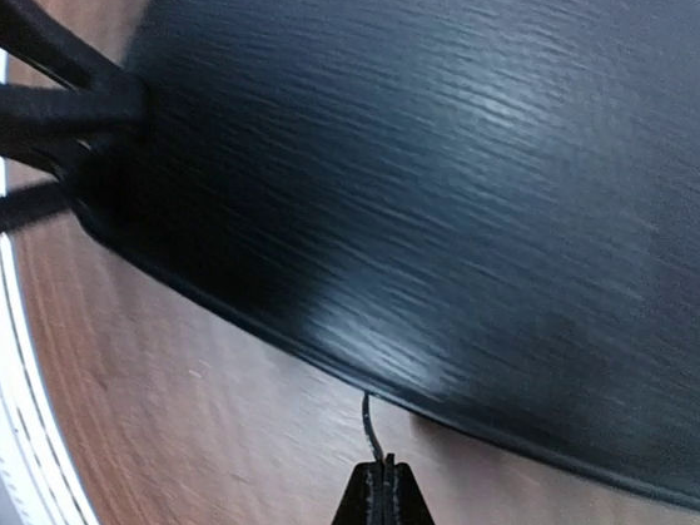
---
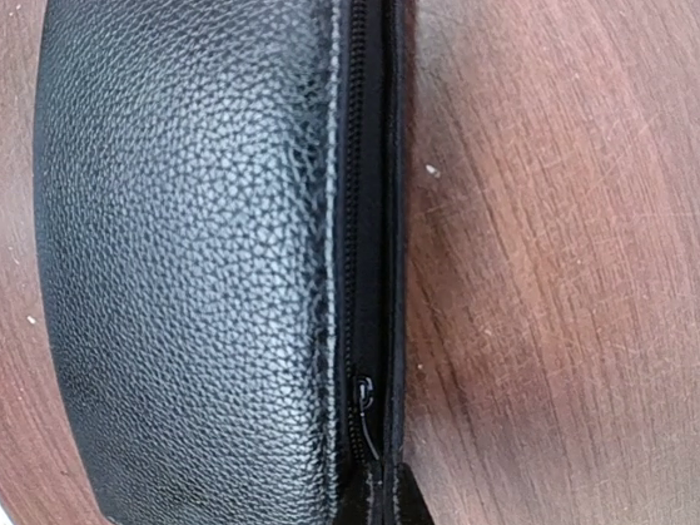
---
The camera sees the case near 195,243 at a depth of 7.8 centimetres.
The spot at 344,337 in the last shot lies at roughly 7.8 centimetres from the camera.
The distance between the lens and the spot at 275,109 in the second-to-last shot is 11.0 centimetres.
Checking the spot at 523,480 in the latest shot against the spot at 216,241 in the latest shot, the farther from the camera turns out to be the spot at 523,480 in the latest shot.
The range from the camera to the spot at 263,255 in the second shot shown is 7.4 centimetres.
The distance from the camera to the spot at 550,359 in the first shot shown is 9.4 centimetres.
